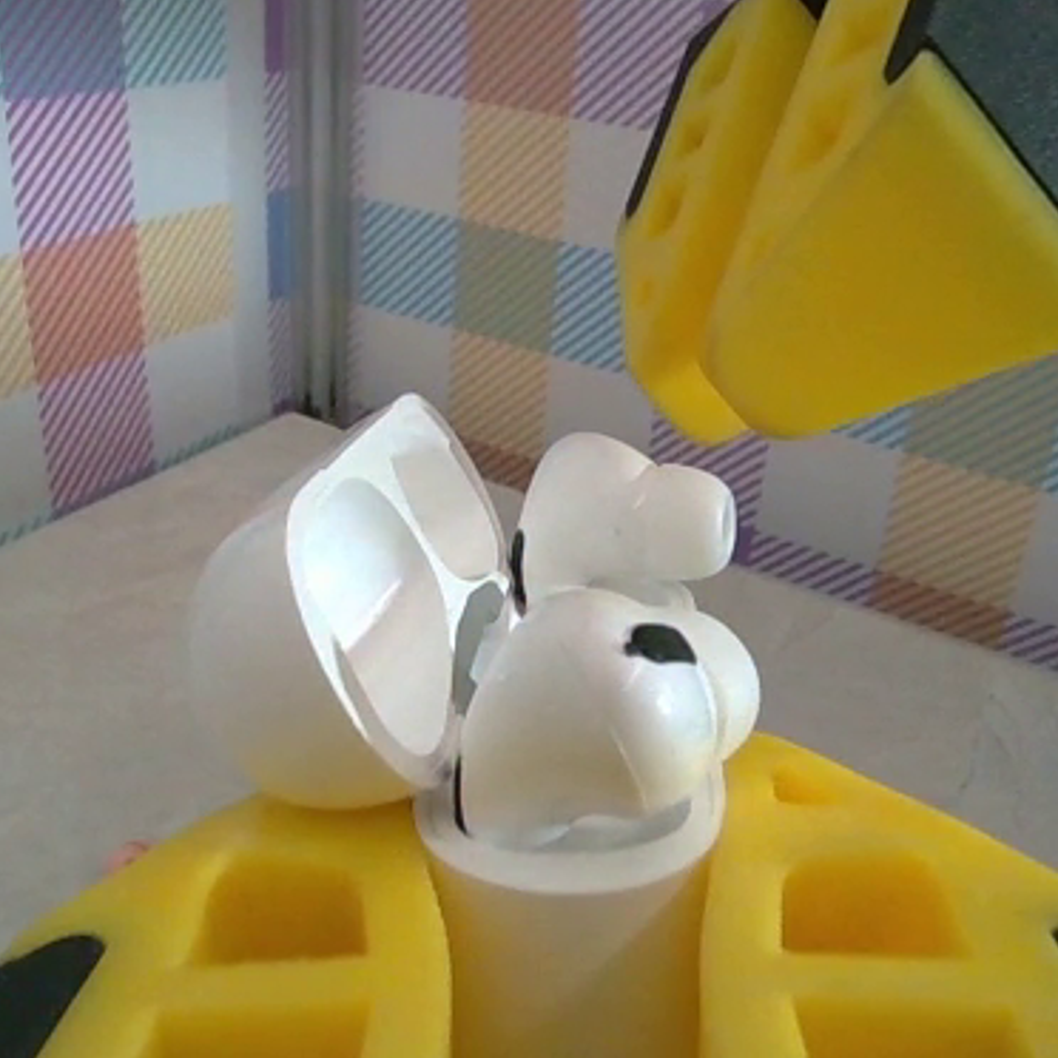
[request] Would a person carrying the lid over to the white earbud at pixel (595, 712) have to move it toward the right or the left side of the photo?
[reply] Right
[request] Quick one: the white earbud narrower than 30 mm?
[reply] Yes
